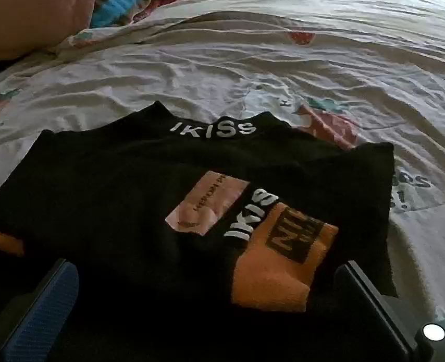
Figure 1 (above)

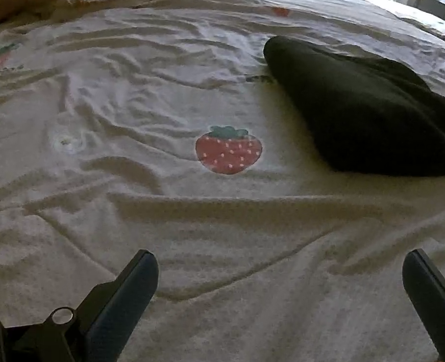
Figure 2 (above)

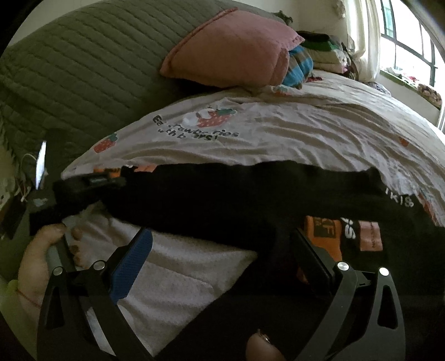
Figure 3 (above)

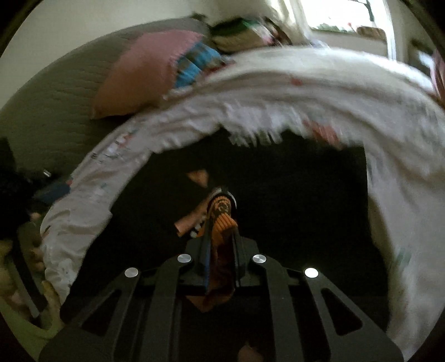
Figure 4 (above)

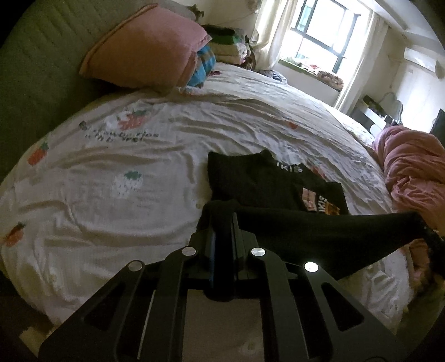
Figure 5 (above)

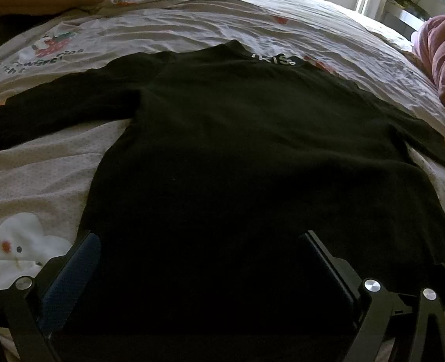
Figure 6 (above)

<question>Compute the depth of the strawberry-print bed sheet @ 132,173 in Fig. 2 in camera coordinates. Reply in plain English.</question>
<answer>Looks like 8.8 inches.</answer>
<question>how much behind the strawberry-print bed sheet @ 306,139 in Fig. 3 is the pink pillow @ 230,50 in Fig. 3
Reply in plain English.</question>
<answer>5.3 inches.</answer>
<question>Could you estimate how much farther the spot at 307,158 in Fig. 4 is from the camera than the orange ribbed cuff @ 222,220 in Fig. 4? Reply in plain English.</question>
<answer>Approximately 4.4 inches.</answer>
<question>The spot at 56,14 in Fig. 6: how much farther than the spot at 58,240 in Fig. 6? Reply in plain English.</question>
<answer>Something like 11.3 inches.</answer>
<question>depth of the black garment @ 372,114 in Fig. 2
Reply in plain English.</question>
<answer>About 8.7 inches.</answer>
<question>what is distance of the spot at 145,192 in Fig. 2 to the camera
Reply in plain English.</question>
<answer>Maybe 8.2 inches.</answer>
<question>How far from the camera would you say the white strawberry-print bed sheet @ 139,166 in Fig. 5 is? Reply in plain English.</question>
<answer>Estimated at 12.9 inches.</answer>
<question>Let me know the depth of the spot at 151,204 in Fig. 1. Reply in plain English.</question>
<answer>It's 10.3 inches away.</answer>
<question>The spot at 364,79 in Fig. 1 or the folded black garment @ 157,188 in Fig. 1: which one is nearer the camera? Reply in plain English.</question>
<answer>The folded black garment @ 157,188 in Fig. 1 is closest.</answer>
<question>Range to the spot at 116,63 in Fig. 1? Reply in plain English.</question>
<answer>The camera is 21.2 inches from the spot at 116,63 in Fig. 1.</answer>
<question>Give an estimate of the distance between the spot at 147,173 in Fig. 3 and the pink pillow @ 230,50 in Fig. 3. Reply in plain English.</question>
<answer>Around 19.6 inches, point to point.</answer>
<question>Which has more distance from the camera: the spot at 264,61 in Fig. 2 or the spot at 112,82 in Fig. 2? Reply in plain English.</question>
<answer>The spot at 264,61 in Fig. 2 is the farther one.</answer>
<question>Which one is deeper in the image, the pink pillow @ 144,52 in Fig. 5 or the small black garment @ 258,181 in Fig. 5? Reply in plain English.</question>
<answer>Probably the pink pillow.</answer>
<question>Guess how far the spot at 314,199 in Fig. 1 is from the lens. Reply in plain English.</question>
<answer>Estimated at 9.8 inches.</answer>
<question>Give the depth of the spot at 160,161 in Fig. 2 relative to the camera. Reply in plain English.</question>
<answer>Approximately 9.4 inches.</answer>
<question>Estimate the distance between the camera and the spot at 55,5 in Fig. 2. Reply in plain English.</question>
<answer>Its depth is about 19.7 inches.</answer>
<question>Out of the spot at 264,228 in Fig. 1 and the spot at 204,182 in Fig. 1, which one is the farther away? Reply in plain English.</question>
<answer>It would be the spot at 204,182 in Fig. 1.</answer>
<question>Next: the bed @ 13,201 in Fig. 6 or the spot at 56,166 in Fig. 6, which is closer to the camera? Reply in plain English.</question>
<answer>Closer: the bed @ 13,201 in Fig. 6</answer>
